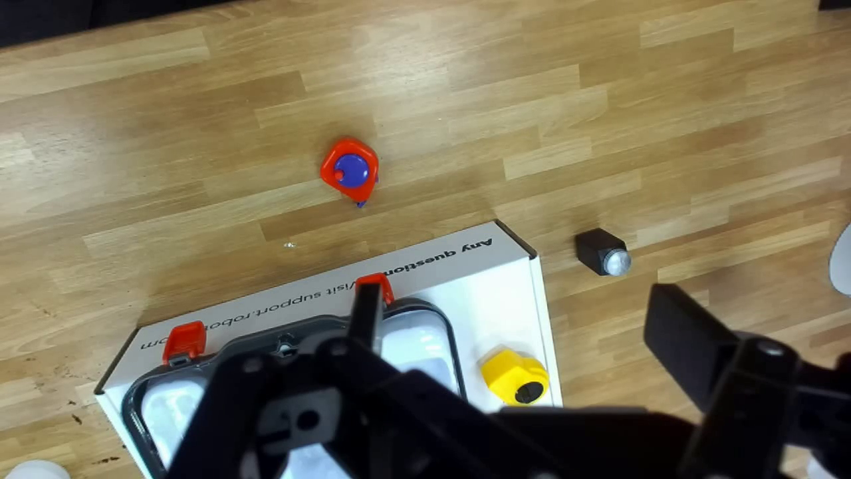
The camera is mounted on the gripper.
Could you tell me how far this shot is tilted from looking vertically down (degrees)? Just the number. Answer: 25
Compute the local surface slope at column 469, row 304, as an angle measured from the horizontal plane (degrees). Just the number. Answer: 2
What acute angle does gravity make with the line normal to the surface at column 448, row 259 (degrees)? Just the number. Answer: 88
